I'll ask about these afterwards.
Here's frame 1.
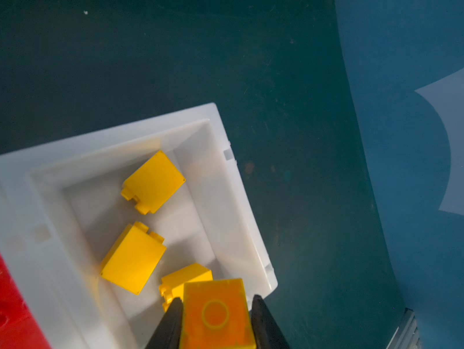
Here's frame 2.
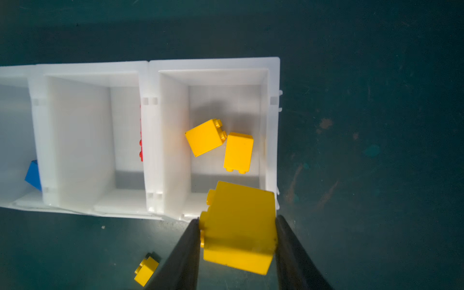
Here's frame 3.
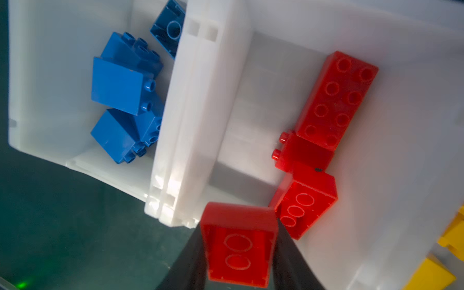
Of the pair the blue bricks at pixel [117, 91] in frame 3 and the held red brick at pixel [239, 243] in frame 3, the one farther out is the blue bricks.
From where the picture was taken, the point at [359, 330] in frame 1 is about 347 millimeters away.
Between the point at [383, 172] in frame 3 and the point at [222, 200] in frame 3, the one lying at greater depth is the point at [222, 200] in frame 3.
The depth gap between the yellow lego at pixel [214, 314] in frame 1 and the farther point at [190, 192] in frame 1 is 117 millimeters.
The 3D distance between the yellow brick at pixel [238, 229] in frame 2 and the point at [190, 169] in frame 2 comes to 158 millimeters.
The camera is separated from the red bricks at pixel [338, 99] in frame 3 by 126 millimeters.
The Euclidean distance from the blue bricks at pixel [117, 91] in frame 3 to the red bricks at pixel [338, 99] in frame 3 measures 168 millimeters.
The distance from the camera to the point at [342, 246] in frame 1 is 338 millimeters.
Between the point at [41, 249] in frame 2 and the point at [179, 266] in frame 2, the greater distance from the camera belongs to the point at [41, 249] in frame 2.
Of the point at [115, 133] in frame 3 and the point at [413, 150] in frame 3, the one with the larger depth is the point at [115, 133] in frame 3.
